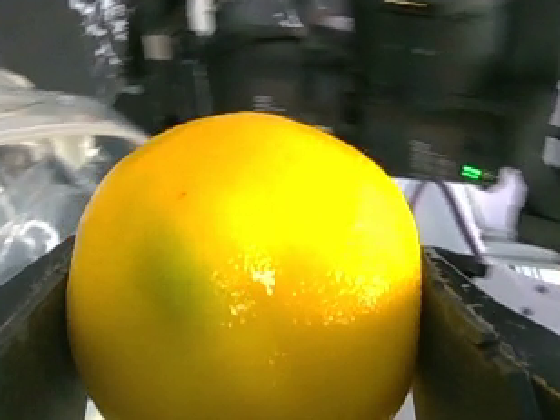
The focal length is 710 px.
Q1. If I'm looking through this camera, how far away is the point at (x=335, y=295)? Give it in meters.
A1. That's 0.106 meters.

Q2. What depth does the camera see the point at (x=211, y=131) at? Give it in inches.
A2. About 4.6 inches.

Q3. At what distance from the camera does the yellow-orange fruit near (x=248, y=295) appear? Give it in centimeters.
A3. About 10.4 centimeters from the camera.

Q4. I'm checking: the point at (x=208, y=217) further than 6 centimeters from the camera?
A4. yep

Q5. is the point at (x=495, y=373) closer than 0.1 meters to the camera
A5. yep

